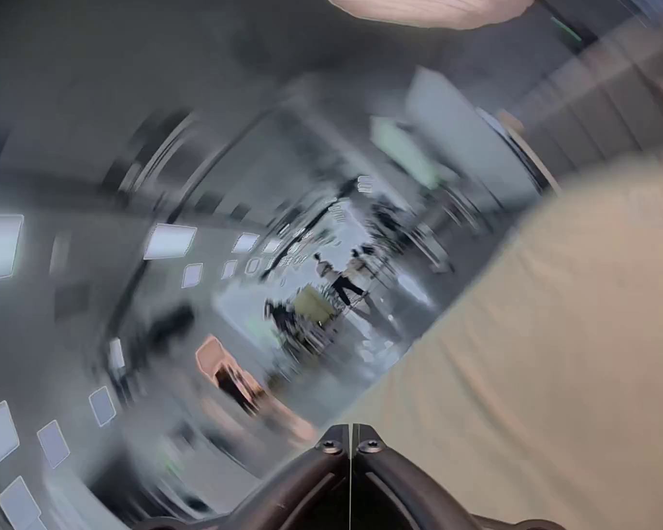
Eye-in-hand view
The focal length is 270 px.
[INFO] camera depth of point (x=454, y=466): 355 mm.
[INFO] camera depth of point (x=419, y=101): 2872 mm.
[INFO] camera depth of point (x=562, y=202): 646 mm.
[INFO] camera depth of point (x=451, y=431): 434 mm.
